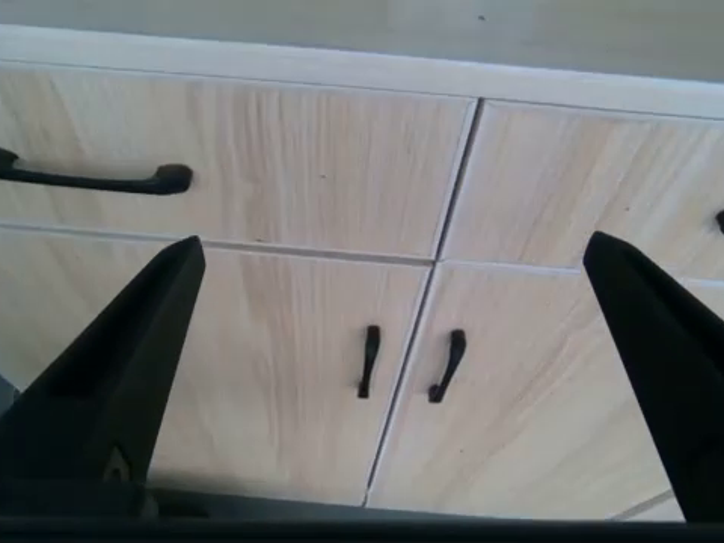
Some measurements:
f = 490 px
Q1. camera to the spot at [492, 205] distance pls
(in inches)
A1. 11.2

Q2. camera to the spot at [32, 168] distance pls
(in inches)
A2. 10.5

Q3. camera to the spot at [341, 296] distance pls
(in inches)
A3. 14.8

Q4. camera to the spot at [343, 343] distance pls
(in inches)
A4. 17.6

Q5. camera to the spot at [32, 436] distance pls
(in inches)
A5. 2.7

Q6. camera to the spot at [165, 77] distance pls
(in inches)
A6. 8.5

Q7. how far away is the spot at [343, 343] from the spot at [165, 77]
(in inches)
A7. 11.2

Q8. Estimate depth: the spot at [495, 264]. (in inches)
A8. 13.2

